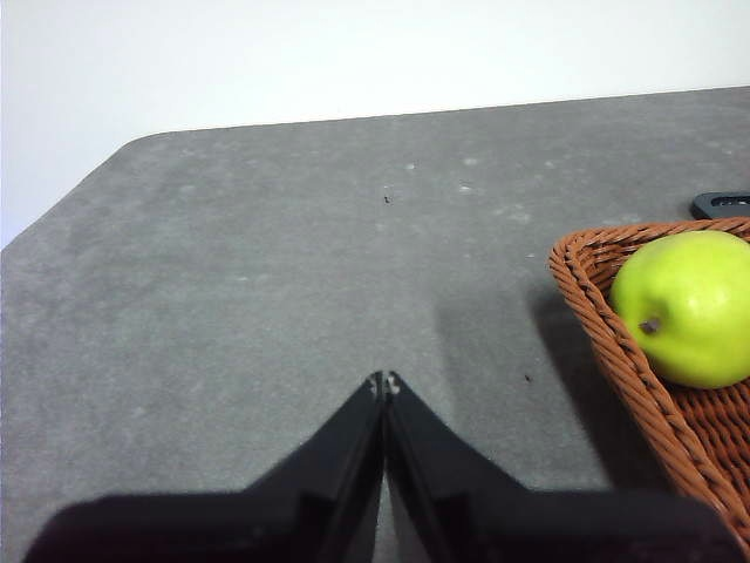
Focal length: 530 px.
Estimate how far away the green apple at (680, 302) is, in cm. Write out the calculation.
Real size ≈ 6.9 cm
Edges: (680, 233), (680, 382)
Size in pixels = 382 − 233 = 149 px
Depth = focal length × real size ÷ size in pixels = 530 × 6.9 ÷ 149 = 24.5 cm
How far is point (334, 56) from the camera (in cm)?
69.0
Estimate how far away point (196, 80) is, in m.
0.699
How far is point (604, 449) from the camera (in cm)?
25.2
